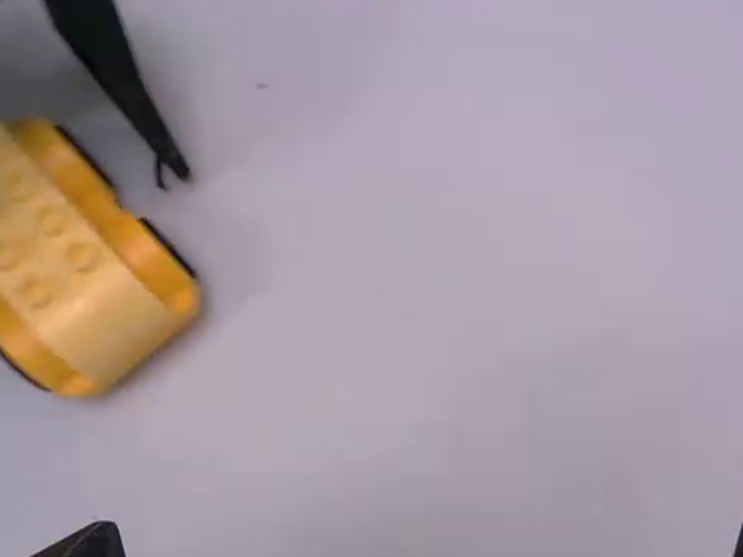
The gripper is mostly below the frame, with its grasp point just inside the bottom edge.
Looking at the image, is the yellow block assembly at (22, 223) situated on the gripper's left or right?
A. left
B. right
A. left
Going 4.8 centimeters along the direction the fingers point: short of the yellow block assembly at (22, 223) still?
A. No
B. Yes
B. Yes
